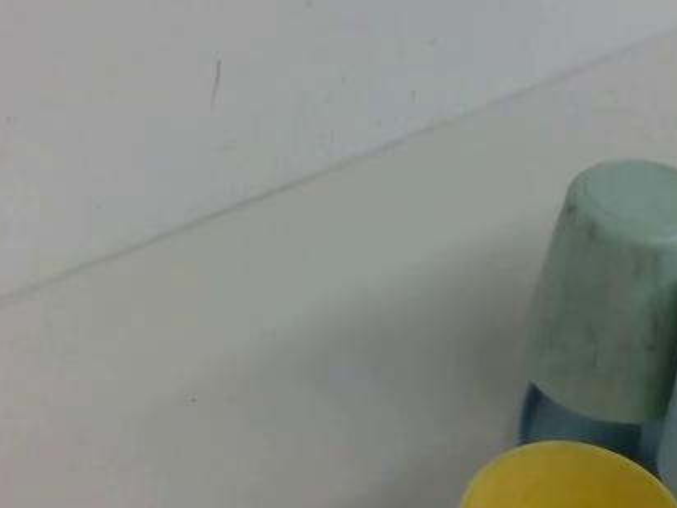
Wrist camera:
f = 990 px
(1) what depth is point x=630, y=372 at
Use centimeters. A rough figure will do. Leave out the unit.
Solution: 37
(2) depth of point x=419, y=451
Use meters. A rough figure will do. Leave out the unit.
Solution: 0.48
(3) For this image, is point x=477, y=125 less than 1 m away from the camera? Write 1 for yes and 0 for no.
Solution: 1
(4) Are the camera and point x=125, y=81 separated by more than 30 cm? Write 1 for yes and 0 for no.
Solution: 1
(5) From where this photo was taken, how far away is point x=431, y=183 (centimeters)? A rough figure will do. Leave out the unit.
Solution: 66
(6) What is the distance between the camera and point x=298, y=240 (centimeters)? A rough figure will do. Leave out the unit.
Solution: 61
